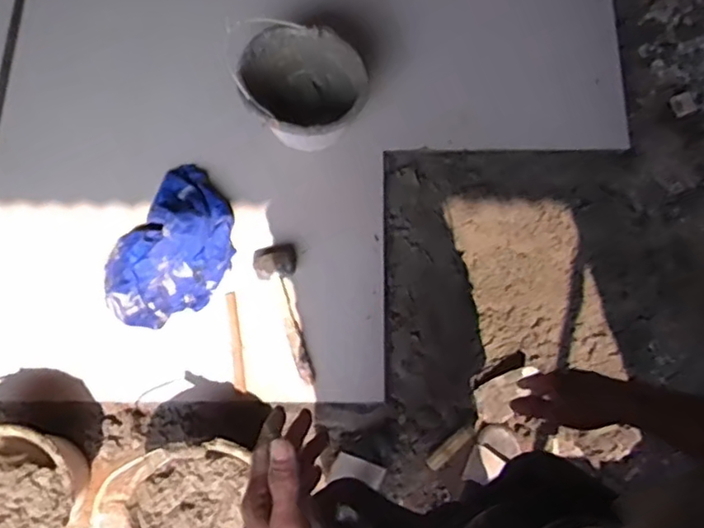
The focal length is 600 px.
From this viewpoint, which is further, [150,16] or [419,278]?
[150,16]

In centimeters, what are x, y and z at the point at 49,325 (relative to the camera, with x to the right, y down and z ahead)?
(-69.3, 14.0, 140.0)

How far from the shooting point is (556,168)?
1.421 metres

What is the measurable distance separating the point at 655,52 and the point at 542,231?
1.919ft

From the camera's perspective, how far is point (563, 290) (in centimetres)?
134.6

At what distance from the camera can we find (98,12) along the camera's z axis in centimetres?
155.9

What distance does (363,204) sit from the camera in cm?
140.0

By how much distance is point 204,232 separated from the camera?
4.496 feet

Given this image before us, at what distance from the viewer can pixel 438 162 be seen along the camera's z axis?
1.470 m

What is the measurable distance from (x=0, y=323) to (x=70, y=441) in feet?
1.062

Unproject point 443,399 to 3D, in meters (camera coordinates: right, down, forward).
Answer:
(0.201, 0.296, 1.322)

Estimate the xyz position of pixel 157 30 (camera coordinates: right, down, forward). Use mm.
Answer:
(-505, -608, 1564)

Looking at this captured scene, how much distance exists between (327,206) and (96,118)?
0.660 meters

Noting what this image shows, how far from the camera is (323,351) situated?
138.0cm

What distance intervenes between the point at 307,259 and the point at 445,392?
1.431ft

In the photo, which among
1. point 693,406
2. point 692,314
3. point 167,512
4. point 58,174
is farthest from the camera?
point 58,174

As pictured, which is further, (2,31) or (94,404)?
(2,31)

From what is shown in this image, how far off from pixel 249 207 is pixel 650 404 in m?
1.024

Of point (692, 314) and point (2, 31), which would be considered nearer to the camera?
point (692, 314)

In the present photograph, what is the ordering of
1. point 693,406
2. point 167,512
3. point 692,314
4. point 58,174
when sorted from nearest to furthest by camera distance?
point 693,406
point 167,512
point 692,314
point 58,174

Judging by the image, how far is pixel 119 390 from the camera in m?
1.364

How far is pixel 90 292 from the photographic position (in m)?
1.401

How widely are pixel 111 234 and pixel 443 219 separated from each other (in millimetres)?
790
